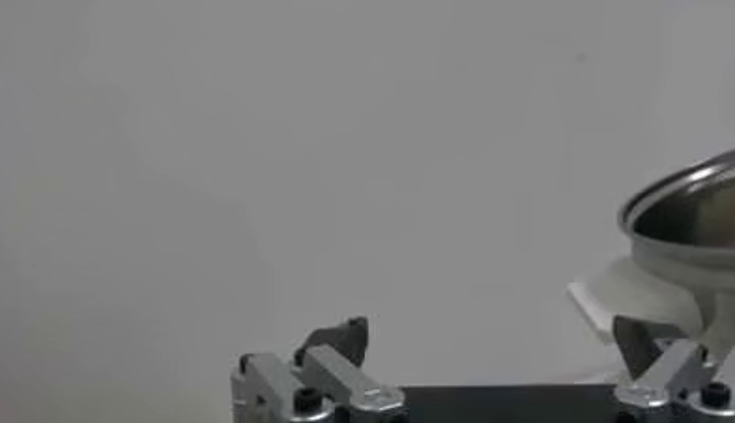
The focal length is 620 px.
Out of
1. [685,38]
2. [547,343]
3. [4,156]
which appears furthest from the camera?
[4,156]

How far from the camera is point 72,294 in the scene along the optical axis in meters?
0.712

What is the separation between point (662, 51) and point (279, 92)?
0.393 m

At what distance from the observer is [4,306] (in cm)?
72.5

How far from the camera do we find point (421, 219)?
643 mm

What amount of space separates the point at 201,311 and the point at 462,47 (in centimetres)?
39.2

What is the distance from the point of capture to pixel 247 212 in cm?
66.8

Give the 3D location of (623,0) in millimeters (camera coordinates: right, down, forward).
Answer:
(257, -211, 577)

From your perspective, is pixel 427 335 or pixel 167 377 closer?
pixel 427 335

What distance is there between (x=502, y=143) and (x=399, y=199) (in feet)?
0.398

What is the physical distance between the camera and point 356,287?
664mm

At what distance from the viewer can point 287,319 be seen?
26.83 inches

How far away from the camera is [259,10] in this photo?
0.631 meters

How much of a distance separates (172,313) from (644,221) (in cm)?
51.8

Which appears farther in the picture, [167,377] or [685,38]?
[167,377]

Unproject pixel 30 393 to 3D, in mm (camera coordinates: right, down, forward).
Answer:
(-362, 197, 738)

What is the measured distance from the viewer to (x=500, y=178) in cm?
62.4

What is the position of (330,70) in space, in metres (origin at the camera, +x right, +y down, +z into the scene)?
(-0.036, -0.143, 0.630)

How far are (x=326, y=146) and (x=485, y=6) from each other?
0.706 ft

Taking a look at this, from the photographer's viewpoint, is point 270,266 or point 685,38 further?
point 270,266

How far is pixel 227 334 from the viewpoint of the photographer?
2.277 feet

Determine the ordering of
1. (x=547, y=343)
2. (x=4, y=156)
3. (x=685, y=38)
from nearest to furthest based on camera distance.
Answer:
(x=685, y=38) < (x=547, y=343) < (x=4, y=156)

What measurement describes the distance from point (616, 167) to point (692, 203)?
8.63 inches
